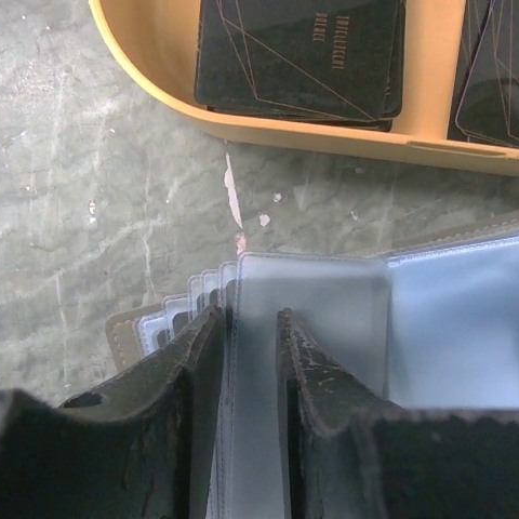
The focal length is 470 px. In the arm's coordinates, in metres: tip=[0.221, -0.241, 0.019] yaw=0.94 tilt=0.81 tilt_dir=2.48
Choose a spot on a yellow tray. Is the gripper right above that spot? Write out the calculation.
Yellow tray: pixel (147, 27)
Spot straight below the gripper: (249, 317)
Error right in the image ≈ -0.031 m
Error up in the image ≈ 0.086 m
Image right, in the arm's axes = (cos(yaw), sin(yaw)) = (cos(0.94), sin(0.94)) = (0.590, 0.808)
Image up, in the arm's axes = (-sin(yaw), cos(yaw)) = (-0.808, 0.590)
Move = error right × image right + error up × image up = -0.031 × (0.590, 0.808) + 0.086 × (-0.808, 0.590) = (-0.088, 0.026) m
Target = tip + move = (0.221, -0.241) + (-0.088, 0.026) = (0.133, -0.215) m
Length of the move = √((-0.088)² + 0.026²) = 0.092 m
Lined up (within 0.02 m)? 0.092 ≥ 0.02, so no
